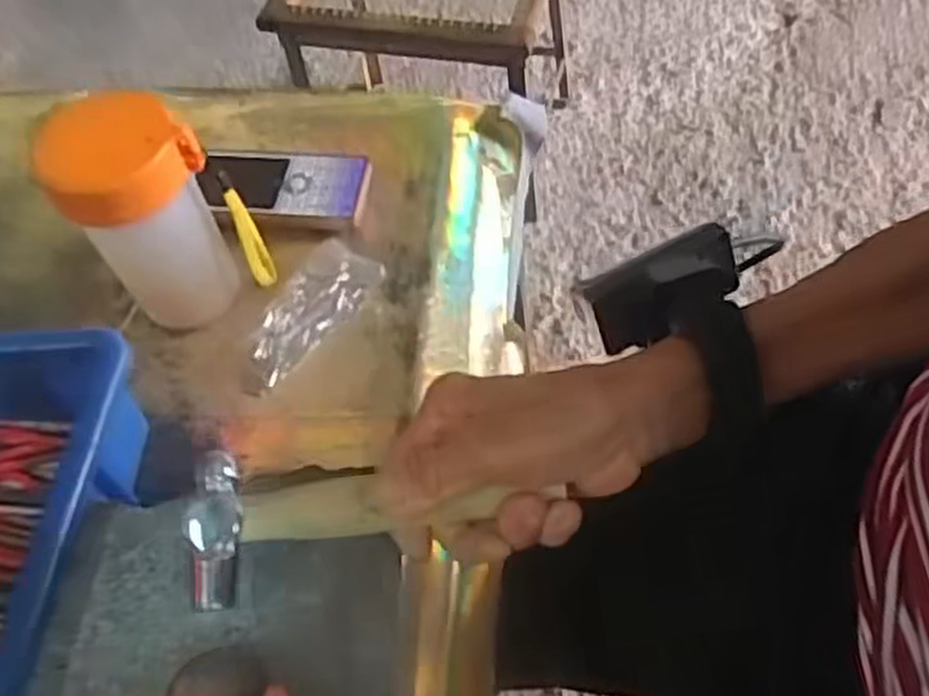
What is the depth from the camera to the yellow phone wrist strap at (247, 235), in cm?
48.9
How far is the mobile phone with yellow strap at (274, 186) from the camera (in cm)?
56.2
